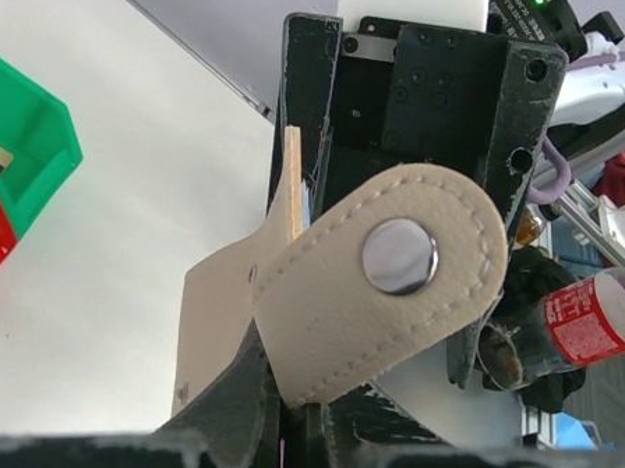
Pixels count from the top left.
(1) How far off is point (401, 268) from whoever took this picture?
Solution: It's about 8.6 cm away.
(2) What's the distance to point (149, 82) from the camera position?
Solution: About 75.4 cm from the camera.
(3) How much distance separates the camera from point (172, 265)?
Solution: Estimated at 64.8 cm.
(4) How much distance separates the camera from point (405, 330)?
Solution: 8.7 cm.
